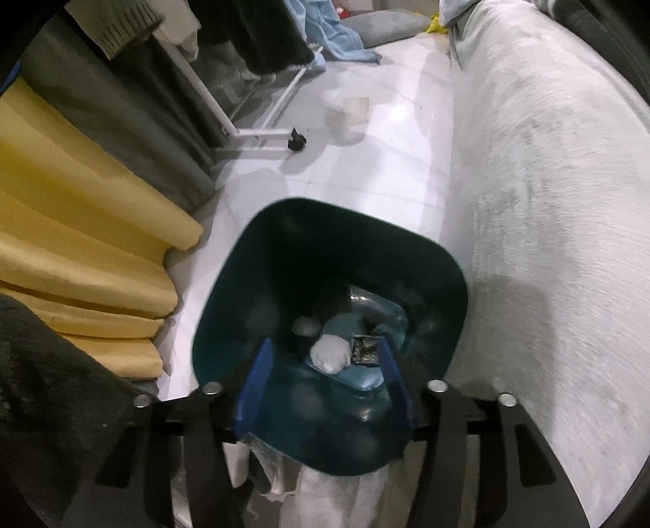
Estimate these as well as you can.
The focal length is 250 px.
Question: Please give distance of the teal bin at column 260, row 260 from the white wad at column 330, row 352. A rough figure will do. Tell me briefly.
Answer: Roughly 23 cm.

Question: Which is closer to where the photo was taken from, the white wad at column 330, row 352 or the teal bin at column 260, row 260? Answer in a sentence.
Answer: That's the teal bin.

Question: Give me the direct distance from the spot at pixel column 474, row 182 to the spot at pixel column 330, row 223. A rough figure will do. Tell me briefly.
Answer: Around 16 cm, point to point.

Question: Is the spot at pixel column 481, row 165 nearer the camera than the spot at pixel column 250, row 117, or is it the reverse? Answer in a sentence.
Answer: The spot at pixel column 481, row 165 sits closer.

Question: At what distance from the camera does the spot at pixel column 474, row 182 appear? A rough figure will do. Tell me briefly.
Answer: About 21 cm.

Question: Which is closest to the camera between the spot at pixel column 330, row 223 and the spot at pixel column 124, row 215? Tell me briefly.
Answer: The spot at pixel column 330, row 223, I think.

